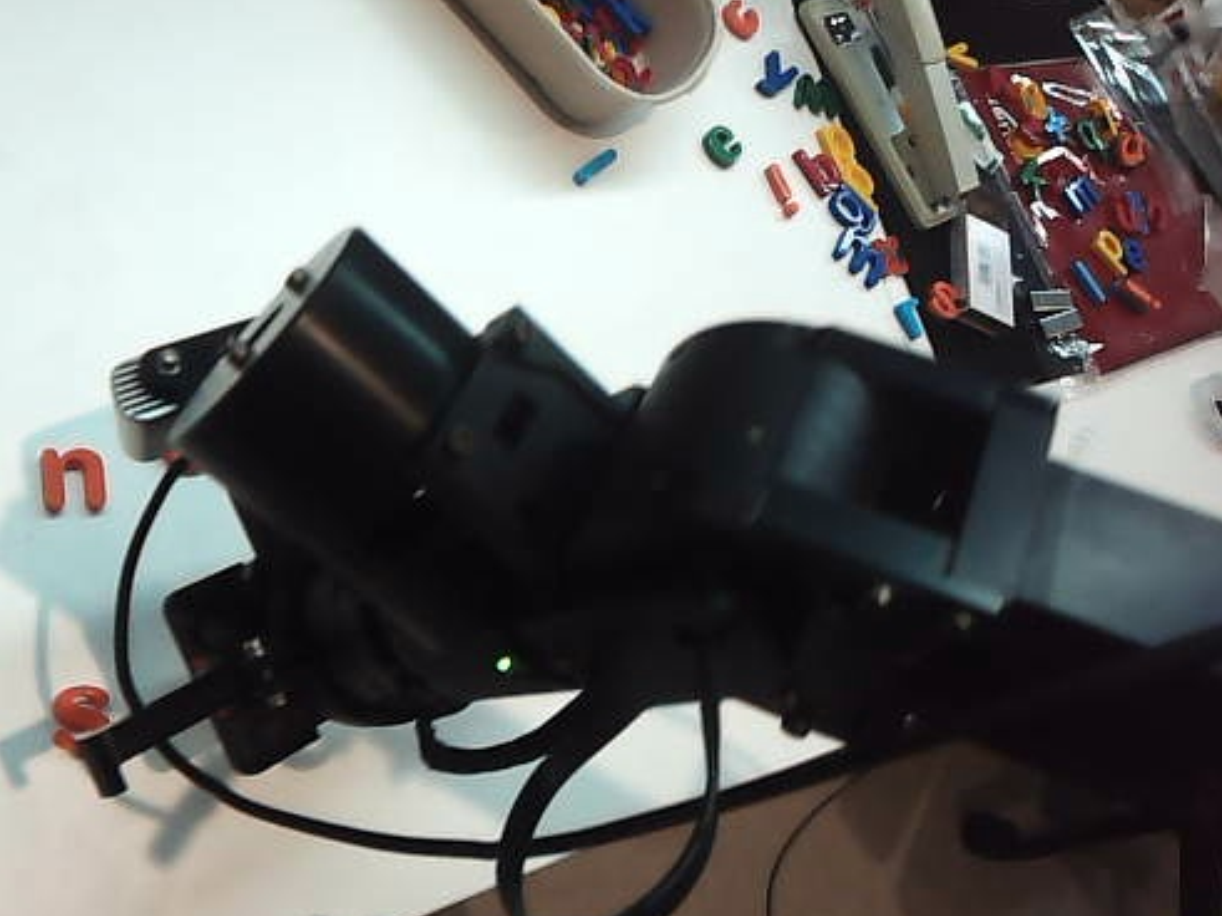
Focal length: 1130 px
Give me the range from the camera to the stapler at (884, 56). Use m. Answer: Its depth is about 0.706 m.
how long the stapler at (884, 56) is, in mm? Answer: Approximately 149 mm.
